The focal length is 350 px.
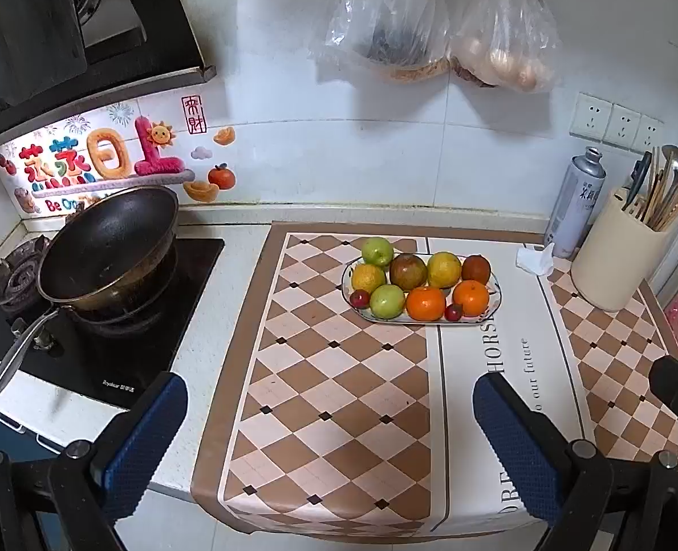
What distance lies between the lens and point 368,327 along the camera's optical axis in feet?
1.834

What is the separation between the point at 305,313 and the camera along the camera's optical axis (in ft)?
1.904

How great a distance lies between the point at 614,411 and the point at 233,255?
768 millimetres

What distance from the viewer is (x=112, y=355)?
509 millimetres

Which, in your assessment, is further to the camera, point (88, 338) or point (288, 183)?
point (288, 183)

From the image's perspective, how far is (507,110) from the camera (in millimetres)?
536

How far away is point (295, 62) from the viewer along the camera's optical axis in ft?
1.678

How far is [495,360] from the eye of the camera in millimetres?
501

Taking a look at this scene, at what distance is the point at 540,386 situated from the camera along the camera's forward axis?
46.0cm

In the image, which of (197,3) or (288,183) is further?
(288,183)

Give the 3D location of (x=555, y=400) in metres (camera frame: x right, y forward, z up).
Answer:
(0.336, 0.440, -0.193)

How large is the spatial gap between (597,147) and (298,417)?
75.6cm

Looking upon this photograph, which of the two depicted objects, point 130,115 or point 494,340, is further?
point 130,115

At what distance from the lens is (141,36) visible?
0.387 meters

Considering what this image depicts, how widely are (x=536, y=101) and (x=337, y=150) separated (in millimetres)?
399

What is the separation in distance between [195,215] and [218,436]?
512mm

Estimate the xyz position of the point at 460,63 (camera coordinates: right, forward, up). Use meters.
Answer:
(0.192, 0.450, 0.330)

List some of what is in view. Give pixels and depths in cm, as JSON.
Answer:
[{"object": "oval plate", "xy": [495, 296], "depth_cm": 56.3}, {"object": "brownish fruit", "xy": [406, 272], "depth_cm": 56.1}, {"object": "black wok", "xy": [109, 249], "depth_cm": 60.3}, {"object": "crumpled tissue", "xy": [535, 260], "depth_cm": 63.9}, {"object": "cream utensil holder", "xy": [616, 260], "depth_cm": 48.4}, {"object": "grey spray can", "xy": [576, 203], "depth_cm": 56.7}]
